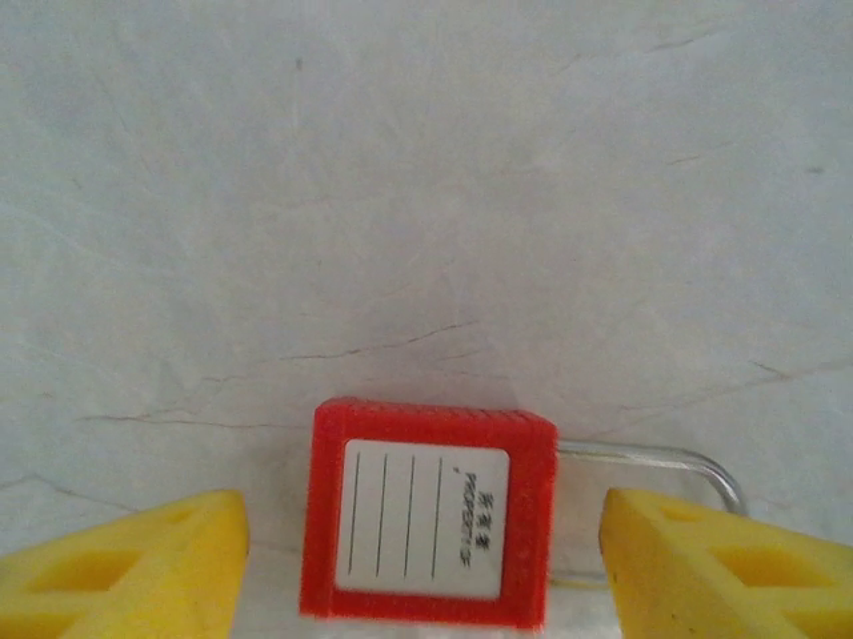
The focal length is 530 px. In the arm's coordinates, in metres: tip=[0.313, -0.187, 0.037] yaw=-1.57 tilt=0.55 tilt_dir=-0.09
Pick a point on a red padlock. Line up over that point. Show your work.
Red padlock: at (427, 522)
Spot straight below the gripper: (422, 515)
Offset right in the image ≈ 0.001 m
Offset up in the image ≈ -0.001 m
Image right, in the arm's axes = (cos(yaw), sin(yaw)) = (cos(-1.57), sin(-1.57)) = (0.001, -1.000)
Image up, in the arm's axes = (-sin(yaw), cos(yaw)) = (1.000, 0.001)
Move = offset right × image right + offset up × image up = 0.001 × (0.001, -1.000) + (-0.001) × (1.000, 0.001) = (-0.001, -0.001) m
Goal = tip + move = (0.313, -0.187) + (-0.001, -0.001) = (0.312, -0.188) m
Length of the move = √((-0.001)² + (-0.001)²) = 0.001 m
Already lined up (within 0.02 m)? 0.001 < 0.02, so yes
